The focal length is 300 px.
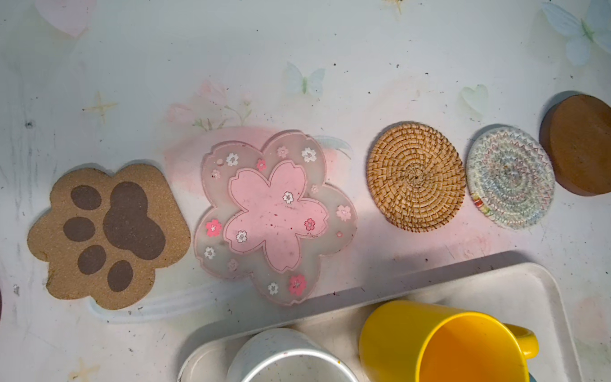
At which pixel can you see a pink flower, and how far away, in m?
(275,215), 0.284 m

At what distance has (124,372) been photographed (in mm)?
228

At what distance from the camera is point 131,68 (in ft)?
0.937

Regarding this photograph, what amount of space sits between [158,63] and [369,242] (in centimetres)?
26.0

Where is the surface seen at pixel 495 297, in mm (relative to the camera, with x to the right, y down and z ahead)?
(193, 104, 313)

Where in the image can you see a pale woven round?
(510, 175)

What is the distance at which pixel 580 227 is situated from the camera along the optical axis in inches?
14.18

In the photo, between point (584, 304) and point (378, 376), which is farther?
point (584, 304)

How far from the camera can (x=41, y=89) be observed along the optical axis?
264 mm

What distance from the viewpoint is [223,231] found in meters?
0.271

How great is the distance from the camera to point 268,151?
0.296m

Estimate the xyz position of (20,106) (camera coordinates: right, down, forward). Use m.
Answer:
(-0.250, -0.069, 0.257)

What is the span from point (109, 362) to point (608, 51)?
2.100ft

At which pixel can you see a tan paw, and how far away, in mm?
[109,234], 248 mm

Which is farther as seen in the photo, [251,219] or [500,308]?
[500,308]

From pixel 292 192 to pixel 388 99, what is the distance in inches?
5.61

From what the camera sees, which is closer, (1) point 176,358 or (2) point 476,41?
(1) point 176,358

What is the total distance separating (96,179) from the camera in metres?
0.256

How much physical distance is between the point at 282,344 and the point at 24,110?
0.949 feet

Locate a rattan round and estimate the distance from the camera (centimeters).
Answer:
[415, 175], 32.3 centimeters

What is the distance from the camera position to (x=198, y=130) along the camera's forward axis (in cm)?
28.6
